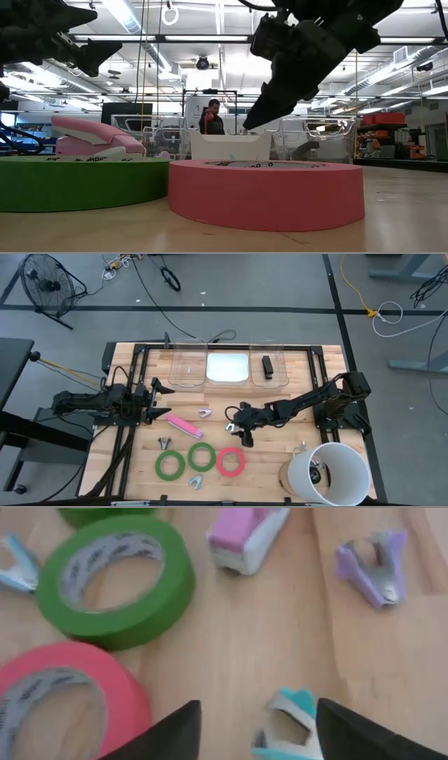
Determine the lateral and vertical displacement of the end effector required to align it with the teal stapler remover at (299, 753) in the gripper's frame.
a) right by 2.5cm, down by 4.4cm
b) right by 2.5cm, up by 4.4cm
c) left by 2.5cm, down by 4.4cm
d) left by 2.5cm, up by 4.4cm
a)
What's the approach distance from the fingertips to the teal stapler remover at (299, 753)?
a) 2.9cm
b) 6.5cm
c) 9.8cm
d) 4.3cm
a)
